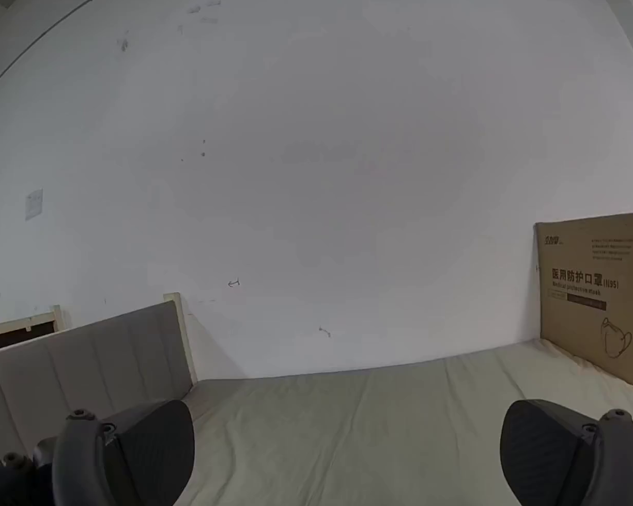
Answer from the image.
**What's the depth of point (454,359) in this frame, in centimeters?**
98.3 cm

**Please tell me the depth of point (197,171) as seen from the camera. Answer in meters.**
1.131 m

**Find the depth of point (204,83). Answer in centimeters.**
112.6 cm

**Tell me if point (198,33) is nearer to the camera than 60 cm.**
nope

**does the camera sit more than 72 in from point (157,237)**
nope

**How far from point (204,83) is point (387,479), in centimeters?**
152.1 cm

